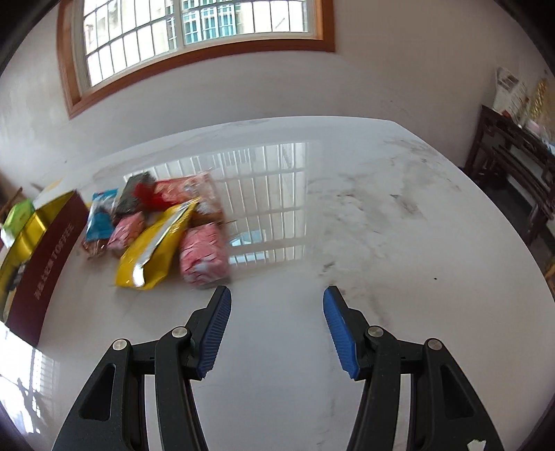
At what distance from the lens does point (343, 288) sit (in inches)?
5.89

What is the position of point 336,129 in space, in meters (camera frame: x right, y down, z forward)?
(0.126, -0.220, 0.393)

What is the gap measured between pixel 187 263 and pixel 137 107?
113.7cm

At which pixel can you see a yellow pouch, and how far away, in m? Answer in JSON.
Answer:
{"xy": [156, 246], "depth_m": 0.146}

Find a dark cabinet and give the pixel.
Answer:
(513, 166)

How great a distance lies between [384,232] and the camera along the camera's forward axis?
0.187 metres

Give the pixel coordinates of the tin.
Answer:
[37,256]

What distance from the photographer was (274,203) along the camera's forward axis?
22.4 centimetres

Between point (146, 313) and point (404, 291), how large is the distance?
20.5 centimetres

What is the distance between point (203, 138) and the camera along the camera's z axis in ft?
1.323

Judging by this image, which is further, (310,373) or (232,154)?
(232,154)

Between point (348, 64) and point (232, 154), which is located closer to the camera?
point (232, 154)

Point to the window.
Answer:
(194, 41)

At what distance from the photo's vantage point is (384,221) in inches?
7.75

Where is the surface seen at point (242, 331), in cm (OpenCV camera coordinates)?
(-2.2, 6.4, 13.1)

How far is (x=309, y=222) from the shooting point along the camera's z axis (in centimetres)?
20.1

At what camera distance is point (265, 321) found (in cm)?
13.6

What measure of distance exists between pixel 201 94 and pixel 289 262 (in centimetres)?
103.6

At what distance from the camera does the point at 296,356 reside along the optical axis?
11.8 cm

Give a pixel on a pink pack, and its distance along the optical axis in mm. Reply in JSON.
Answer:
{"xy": [203, 255], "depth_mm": 146}

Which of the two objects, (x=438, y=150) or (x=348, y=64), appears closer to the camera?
(x=348, y=64)

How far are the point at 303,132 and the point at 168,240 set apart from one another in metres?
0.339
